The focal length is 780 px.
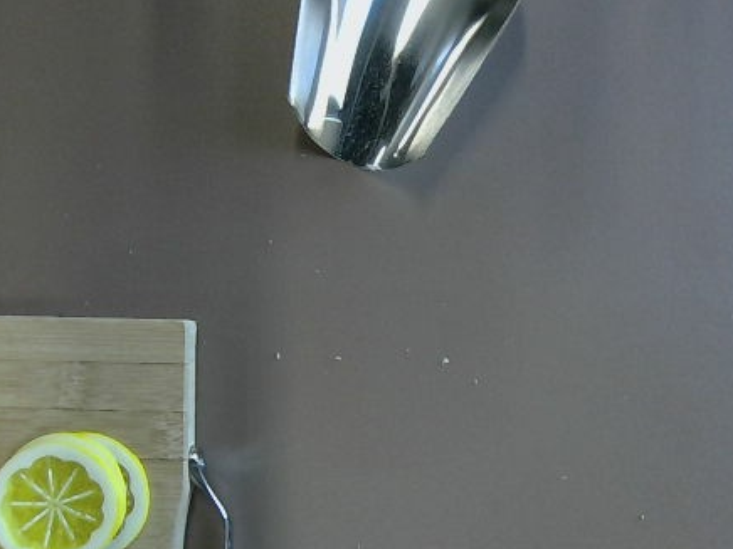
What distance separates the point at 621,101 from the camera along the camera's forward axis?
380 mm

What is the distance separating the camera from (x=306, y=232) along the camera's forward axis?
381 millimetres

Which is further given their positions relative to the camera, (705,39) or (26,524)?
(705,39)

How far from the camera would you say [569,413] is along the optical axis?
372 mm

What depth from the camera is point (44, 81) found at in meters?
0.389

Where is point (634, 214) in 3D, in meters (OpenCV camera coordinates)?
(0.131, -0.030, 0.377)

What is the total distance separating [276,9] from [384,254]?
0.428 ft

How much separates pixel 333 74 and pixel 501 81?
0.083 m

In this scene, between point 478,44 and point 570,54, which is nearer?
point 478,44

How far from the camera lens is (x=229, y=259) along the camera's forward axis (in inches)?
15.01

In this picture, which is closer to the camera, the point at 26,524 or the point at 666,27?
the point at 26,524

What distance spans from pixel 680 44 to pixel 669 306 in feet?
0.421

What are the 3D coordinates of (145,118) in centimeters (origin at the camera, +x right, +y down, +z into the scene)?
(-10.7, -7.6, 38.7)

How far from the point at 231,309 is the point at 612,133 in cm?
20.5

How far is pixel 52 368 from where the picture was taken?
365 millimetres

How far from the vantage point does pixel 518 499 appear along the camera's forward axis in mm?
370

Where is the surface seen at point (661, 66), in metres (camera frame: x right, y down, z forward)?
(0.144, -0.102, 0.381)

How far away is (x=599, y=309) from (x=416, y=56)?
0.148 m

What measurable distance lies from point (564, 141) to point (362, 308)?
0.127 m

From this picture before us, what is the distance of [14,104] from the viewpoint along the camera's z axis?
1.275ft

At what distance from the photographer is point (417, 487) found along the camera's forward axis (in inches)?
14.65
